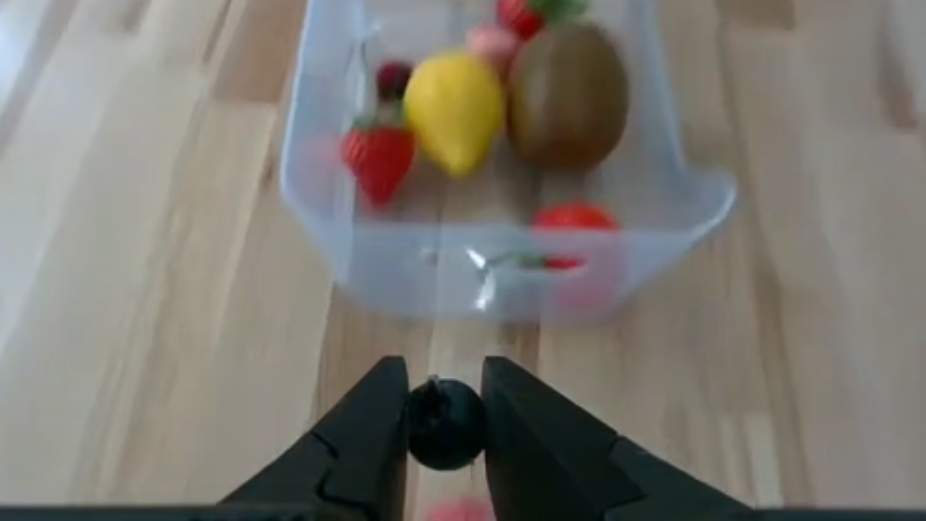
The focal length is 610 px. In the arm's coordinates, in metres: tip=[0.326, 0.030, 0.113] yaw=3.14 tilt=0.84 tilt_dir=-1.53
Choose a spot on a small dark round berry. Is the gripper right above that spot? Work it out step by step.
Small dark round berry: pixel (447, 424)
Where the gripper would land: (448, 498)
Gap right in the picture ~ -0.002 m
Gap up in the picture ~ -0.009 m, ignoring height (the point only appears above the landing spot because of the viewpoint)
Picture right, in the arm's axes = (cos(yaw), sin(yaw)) = (cos(3.14), sin(3.14)) = (-1.000, 0.002)
Picture up, in the arm's axes = (-sin(yaw), cos(yaw)) = (-0.002, -1.000)
Move = gap right * picture right + gap up * picture up = -0.002 * (-1.000, 0.002) + (-0.009) * (-0.002, -1.000) = (0.002, 0.009) m
Target = tip + move = (0.326, 0.030) + (0.002, 0.009) = (0.328, 0.039) m
Distance to move = sqrt(0.002**2 + 0.009**2) = 0.009 m
Lined up (within 0.02 m)? 0.009 < 0.02, so yes
